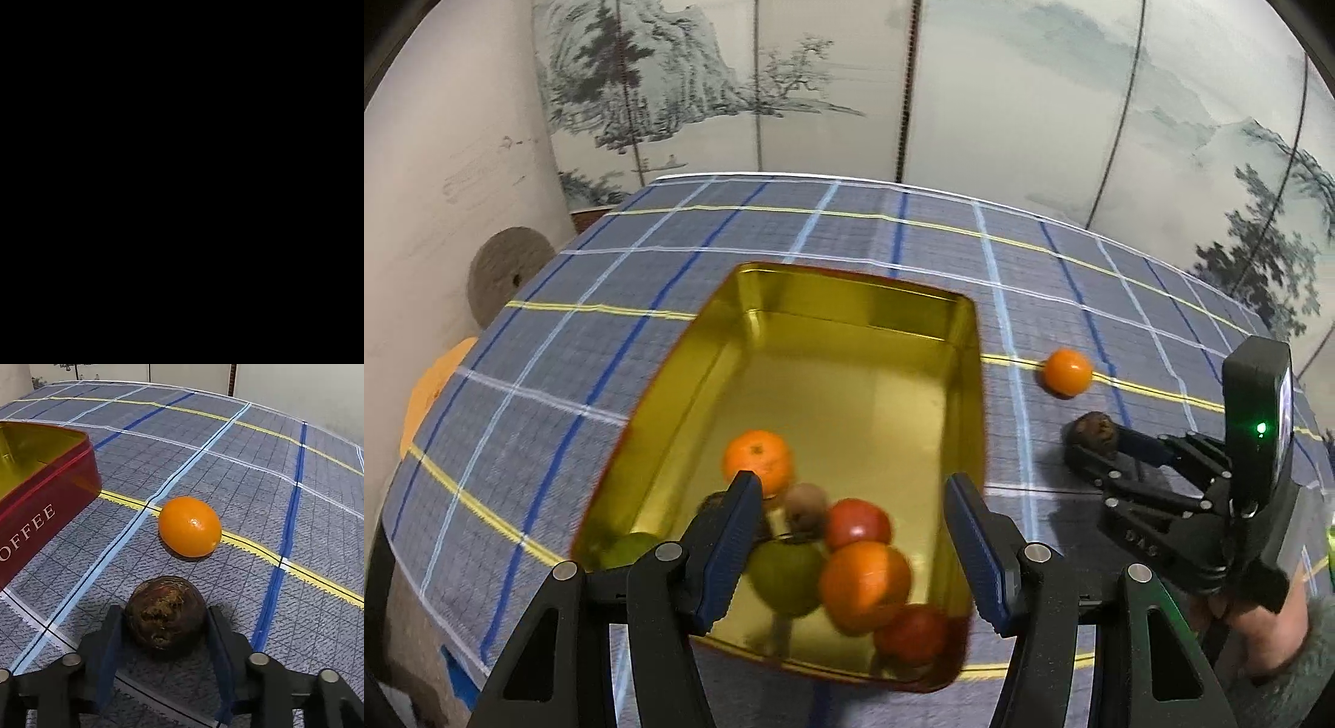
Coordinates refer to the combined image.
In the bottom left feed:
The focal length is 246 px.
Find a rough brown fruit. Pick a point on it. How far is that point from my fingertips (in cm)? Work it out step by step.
Where the fingertips would meet: at (164, 617), depth ≈ 12.9 cm
Rough brown fruit: at (165, 618), depth ≈ 10.2 cm
Forward = object depth - fingertip depth = 10.2 - 12.9 = -2.7 cm
Right of the fingertips ≈ 0.0 cm
Down from the fingertips ≈ -0.7 cm
Distance = √(forward² + right² + down²) = √((-2.7)² + 0.0² + (-0.7)²) = 2.8 cm
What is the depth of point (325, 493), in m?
0.201
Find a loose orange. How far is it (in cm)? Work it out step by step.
Position in the image: (190, 526)
Edges: (160, 513), (219, 543)
Size in the image = √((219 - 160)² + (543 - 513)²) = 66 px
Real size ≈ 3.9 cm
Depth = focal length × real size / size in the image = 246 × 3.9 / 66 = 14.5 cm
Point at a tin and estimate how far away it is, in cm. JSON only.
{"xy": [5, 558], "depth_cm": 13.0}
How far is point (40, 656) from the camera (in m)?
0.112
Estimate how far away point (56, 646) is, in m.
0.116
